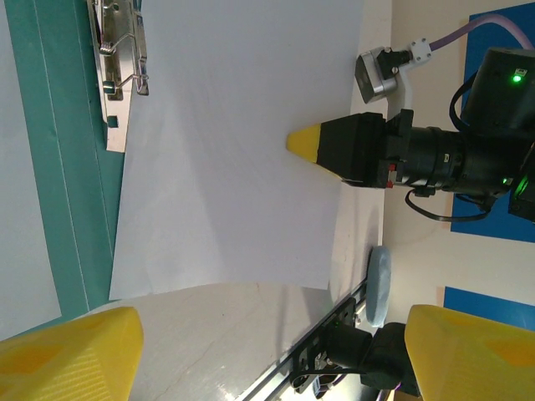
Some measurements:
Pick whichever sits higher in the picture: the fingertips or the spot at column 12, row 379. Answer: the fingertips
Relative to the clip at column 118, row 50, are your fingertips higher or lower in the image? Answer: lower
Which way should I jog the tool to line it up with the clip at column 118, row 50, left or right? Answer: left
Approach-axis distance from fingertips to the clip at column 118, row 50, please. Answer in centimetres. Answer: 15.9 cm
